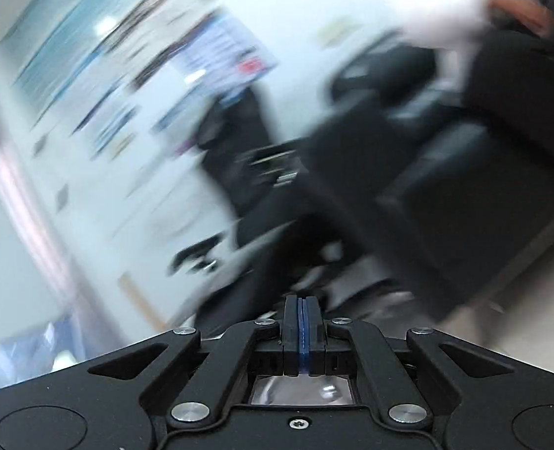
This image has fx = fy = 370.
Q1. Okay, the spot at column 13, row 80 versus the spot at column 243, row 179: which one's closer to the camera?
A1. The closer one is the spot at column 243, row 179.

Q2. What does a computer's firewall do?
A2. Blocks unwanted network traffic

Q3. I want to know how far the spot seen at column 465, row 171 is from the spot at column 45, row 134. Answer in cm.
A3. The distance is about 201 cm.

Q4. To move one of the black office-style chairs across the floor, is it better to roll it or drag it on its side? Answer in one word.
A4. Roll

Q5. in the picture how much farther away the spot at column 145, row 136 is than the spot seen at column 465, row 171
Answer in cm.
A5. Something like 103 cm.

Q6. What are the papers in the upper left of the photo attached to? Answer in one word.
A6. Wall

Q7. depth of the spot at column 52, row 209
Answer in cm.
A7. I'd say 162 cm.

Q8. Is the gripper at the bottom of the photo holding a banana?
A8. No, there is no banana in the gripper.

